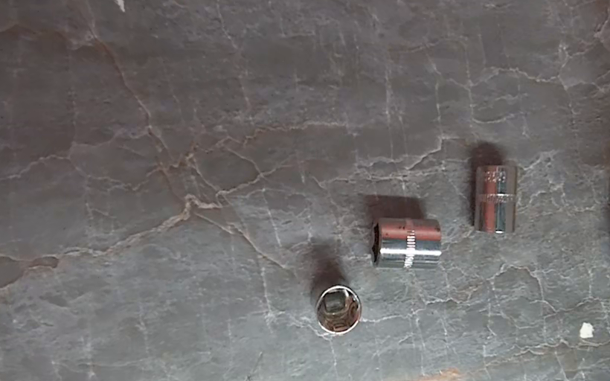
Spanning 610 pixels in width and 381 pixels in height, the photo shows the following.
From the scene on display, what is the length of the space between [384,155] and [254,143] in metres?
0.054

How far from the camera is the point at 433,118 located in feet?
0.700

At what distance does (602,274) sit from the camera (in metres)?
0.215

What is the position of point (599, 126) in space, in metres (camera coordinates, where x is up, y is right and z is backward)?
(0.026, 0.131, -0.216)

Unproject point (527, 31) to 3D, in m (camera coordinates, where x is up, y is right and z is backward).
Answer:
(0.062, 0.095, -0.215)

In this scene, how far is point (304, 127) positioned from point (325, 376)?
99 mm

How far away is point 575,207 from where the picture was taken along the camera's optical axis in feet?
0.705

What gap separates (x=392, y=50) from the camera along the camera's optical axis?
21.3cm

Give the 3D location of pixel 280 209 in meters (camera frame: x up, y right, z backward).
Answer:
(-0.008, -0.009, -0.210)

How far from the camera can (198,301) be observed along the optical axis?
208 millimetres

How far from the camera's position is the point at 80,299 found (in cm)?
20.6

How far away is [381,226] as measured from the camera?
19.7 centimetres

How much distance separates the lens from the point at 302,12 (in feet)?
0.695

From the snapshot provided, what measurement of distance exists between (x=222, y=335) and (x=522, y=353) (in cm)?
13.4

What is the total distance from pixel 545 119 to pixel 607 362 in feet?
0.363

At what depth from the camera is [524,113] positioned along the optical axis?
0.704ft

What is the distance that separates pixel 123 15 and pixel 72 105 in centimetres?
3.7

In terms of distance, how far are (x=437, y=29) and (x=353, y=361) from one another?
135mm
